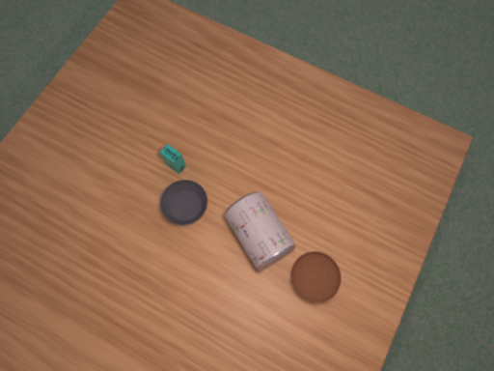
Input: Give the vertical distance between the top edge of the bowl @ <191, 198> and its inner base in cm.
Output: 1.8
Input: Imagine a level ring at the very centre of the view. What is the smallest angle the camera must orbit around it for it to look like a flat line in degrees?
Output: 71
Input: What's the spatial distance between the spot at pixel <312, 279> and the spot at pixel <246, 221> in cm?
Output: 15.2
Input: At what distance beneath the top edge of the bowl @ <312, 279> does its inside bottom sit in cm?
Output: 1.9
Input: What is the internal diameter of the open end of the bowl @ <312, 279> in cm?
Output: 8.0
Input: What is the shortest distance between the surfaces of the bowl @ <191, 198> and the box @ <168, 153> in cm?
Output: 1.9
